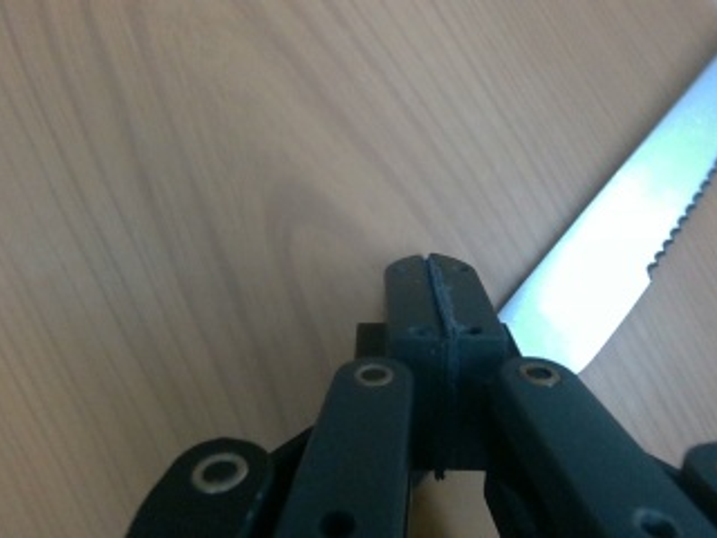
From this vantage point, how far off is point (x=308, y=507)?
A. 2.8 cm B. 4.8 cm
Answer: B.
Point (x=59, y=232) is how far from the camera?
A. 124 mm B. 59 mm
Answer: A.
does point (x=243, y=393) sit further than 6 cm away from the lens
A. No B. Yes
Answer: B.
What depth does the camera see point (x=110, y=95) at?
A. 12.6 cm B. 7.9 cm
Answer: A.
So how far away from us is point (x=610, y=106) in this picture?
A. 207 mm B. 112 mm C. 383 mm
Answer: B.
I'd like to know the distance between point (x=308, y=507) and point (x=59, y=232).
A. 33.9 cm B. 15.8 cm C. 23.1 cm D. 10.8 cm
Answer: D.
